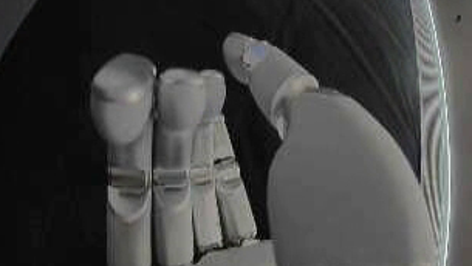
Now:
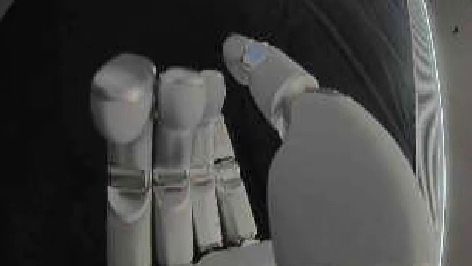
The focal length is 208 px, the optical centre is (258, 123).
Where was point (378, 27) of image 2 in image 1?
[381, 18]
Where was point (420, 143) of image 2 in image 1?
[424, 136]
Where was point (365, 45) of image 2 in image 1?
[369, 38]
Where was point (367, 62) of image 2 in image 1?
[371, 55]
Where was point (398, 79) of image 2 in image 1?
[402, 70]
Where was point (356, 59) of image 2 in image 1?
[360, 52]
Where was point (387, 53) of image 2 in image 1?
[390, 44]
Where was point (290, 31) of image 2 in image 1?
[295, 27]
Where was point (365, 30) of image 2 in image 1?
[369, 22]
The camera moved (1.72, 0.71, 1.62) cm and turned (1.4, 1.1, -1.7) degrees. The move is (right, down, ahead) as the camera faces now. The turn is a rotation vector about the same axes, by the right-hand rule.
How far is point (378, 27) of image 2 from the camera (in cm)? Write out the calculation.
Same point in image 1: (381, 18)
Lens distortion: too large to triangulate
Depth by eye: about 124.3 cm
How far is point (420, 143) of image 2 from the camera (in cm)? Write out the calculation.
Same point in image 1: (424, 136)
Lens distortion: too large to triangulate
Depth by eye: about 115.4 cm
